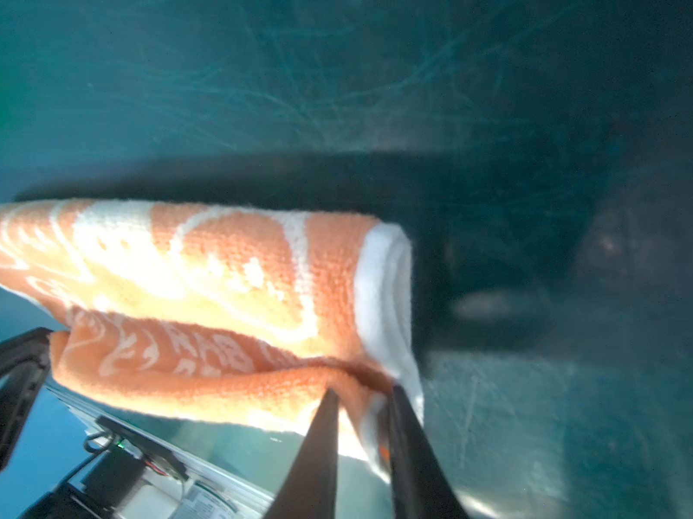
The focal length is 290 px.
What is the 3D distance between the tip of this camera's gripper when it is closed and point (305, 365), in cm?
2.1

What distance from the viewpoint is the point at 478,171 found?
6.1 cm

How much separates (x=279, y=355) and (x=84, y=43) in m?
0.11

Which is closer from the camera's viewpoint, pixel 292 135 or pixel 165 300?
pixel 292 135

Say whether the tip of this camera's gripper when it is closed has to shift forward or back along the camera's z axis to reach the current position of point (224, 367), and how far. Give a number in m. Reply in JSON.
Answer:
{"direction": "forward", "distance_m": 0.029}

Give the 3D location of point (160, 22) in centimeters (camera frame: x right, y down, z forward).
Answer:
(-4.7, -5.6, 7.2)

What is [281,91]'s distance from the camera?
69mm

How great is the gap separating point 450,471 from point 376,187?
13.2 cm

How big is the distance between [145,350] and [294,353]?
0.315 ft

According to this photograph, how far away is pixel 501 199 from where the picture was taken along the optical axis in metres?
0.06

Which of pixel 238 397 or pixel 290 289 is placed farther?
pixel 238 397

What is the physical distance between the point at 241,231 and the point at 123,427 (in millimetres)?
537

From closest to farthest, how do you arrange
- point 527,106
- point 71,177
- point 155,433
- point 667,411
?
1. point 527,106
2. point 667,411
3. point 71,177
4. point 155,433

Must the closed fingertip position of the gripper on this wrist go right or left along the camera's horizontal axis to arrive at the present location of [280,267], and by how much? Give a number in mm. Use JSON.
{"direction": "left", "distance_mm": 20}

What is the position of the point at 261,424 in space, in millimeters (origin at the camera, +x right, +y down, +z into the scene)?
(-33, 60, 118)

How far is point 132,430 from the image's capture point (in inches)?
17.51

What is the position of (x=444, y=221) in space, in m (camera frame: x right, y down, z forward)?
(0.024, -0.009, 0.070)

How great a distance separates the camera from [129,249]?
102mm

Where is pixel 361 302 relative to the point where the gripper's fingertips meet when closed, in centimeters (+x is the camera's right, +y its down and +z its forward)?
(0.0, -3.6, -2.8)

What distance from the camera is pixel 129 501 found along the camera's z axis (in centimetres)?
43.6

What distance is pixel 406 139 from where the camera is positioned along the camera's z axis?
6.3cm

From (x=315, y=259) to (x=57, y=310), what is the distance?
209 mm

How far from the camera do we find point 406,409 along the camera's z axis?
3.21 inches

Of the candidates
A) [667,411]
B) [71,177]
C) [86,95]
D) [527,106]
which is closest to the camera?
[527,106]

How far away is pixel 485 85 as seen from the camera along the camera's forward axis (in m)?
0.05

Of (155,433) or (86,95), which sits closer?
(86,95)

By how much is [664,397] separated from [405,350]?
6.6 cm
